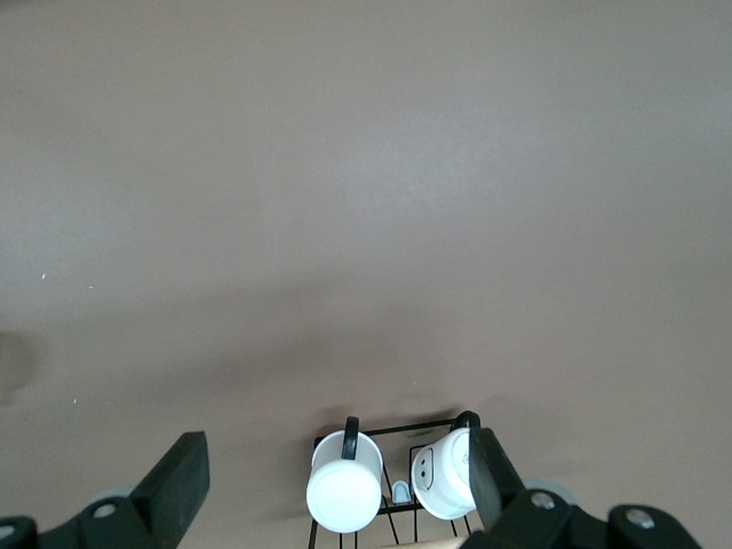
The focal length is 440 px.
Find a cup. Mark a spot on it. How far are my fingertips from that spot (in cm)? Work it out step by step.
Where the fingertips would meet: at (339, 437), depth: about 16.4 cm
Cup: at (344, 485), depth: about 50.4 cm
Forward = object depth - fingertip depth = 50.4 - 16.4 = 34.0 cm
Right of the fingertips: about -1.7 cm
Down from the fingertips: about 18.0 cm
Distance = sqrt(forward^2 + right^2 + down^2) = sqrt(34.0^2 + (-1.7)^2 + 18.0^2) = 38.5 cm
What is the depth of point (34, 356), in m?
0.629
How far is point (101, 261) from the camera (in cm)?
61.2
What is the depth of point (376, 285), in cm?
62.3
